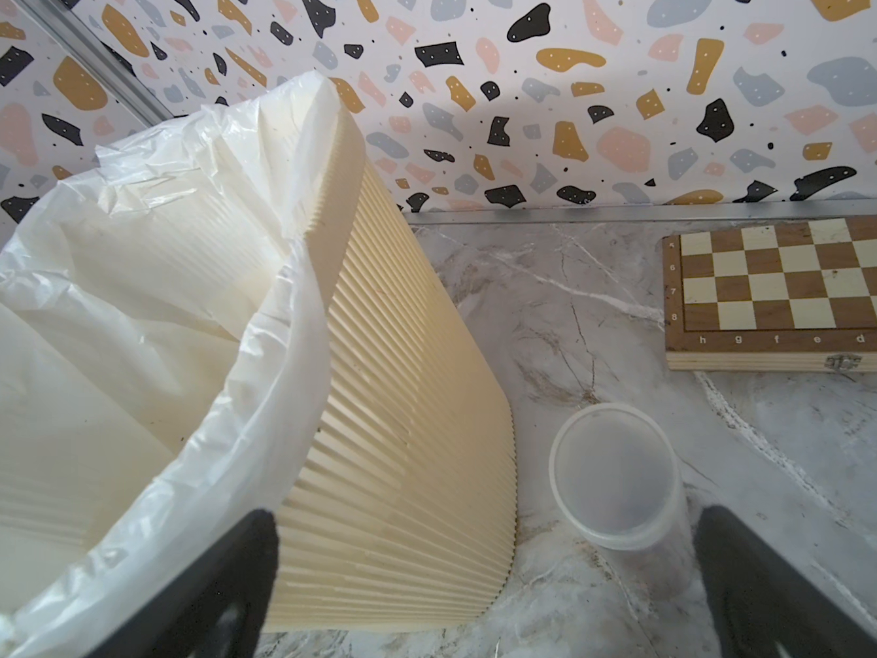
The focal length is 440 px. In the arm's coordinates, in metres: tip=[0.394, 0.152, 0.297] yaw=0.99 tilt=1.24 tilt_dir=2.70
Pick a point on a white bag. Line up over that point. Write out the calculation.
White bag: pixel (124, 399)
Where the gripper would land: (649, 656)
Error right in the picture ≈ -0.283 m
Error up in the picture ≈ 0.113 m
Picture right, in the arm's axes = (cos(yaw), sin(yaw)) = (cos(0.99), sin(0.99)) = (0.549, 0.836)
Picture up, in the arm's axes = (-sin(yaw), cos(yaw)) = (-0.836, 0.549)
Move = error right * picture right + error up * picture up = -0.283 * (0.549, 0.836) + 0.113 * (-0.836, 0.549) = (-0.250, -0.175) m
New position = tip + move = (0.394, 0.152) + (-0.250, -0.175) = (0.144, -0.023) m
Distance to move = sqrt((-0.250)^2 + (-0.175)^2) = 0.305 m
Lined up before moving (within 0.02 m)? 0.305 >= 0.02, so no
